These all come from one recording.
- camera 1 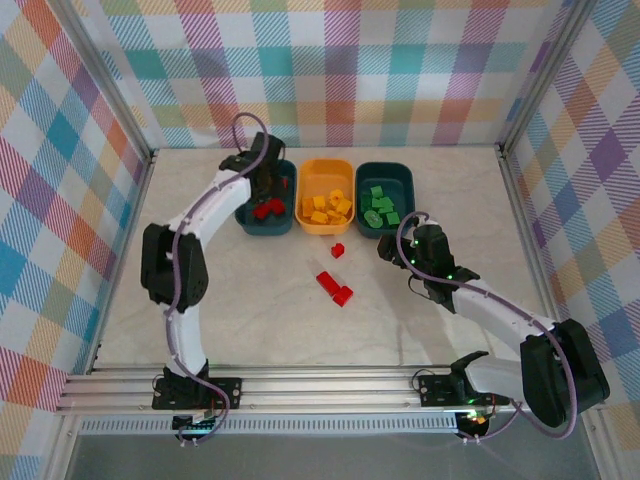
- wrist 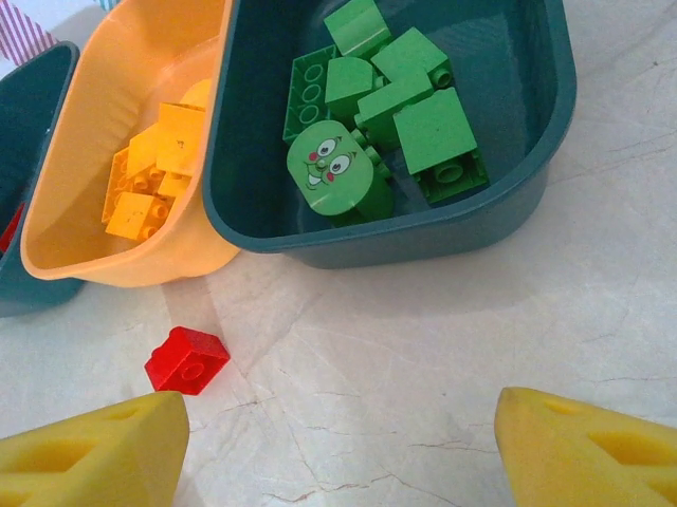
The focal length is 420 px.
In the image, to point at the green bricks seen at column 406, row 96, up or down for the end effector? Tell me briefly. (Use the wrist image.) Up from the camera's view.
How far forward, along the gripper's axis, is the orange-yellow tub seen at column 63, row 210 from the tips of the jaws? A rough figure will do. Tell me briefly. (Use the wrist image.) 21 cm.
